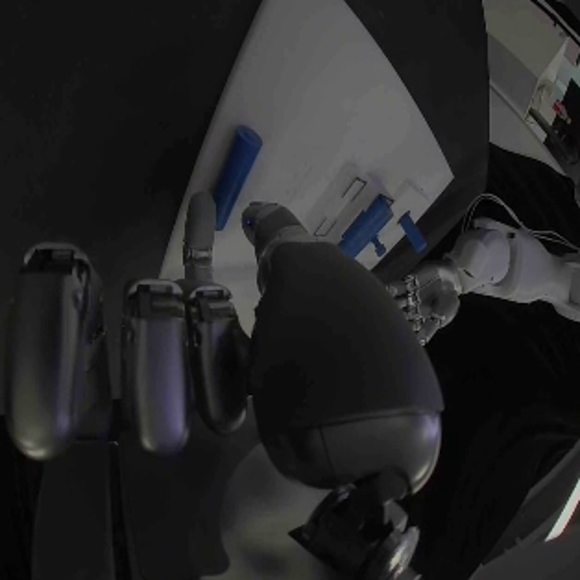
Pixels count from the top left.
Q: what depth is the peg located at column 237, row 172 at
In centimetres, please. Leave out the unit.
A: 11.3
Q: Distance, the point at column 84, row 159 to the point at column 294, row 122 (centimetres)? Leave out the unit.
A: 11.1
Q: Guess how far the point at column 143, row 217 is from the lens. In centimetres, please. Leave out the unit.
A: 12.0
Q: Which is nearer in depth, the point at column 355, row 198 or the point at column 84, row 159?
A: point at column 84, row 159
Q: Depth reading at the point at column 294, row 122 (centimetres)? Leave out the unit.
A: 12.6
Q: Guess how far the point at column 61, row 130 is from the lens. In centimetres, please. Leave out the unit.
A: 6.3
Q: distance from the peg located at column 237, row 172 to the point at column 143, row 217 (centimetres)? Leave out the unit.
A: 5.9
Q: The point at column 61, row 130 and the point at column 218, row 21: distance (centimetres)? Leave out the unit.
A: 7.6
